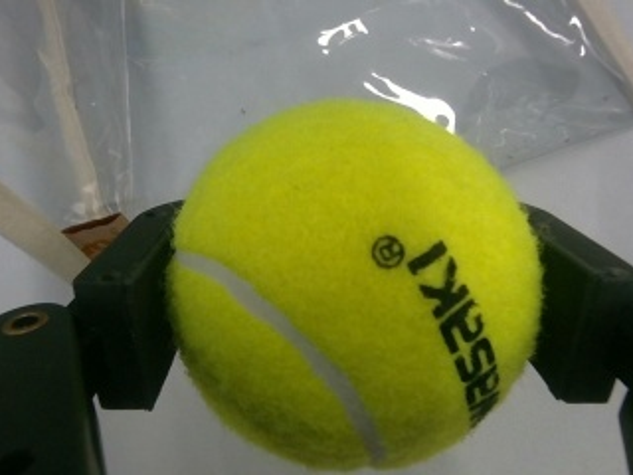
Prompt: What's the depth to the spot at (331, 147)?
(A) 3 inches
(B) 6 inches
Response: (A) 3 inches

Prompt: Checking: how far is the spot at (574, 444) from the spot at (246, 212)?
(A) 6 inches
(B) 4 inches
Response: (A) 6 inches

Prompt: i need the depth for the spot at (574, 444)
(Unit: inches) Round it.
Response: 6 inches

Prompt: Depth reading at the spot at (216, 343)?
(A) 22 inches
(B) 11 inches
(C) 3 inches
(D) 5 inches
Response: (C) 3 inches

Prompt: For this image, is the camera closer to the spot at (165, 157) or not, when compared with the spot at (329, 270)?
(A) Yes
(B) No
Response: (B) No

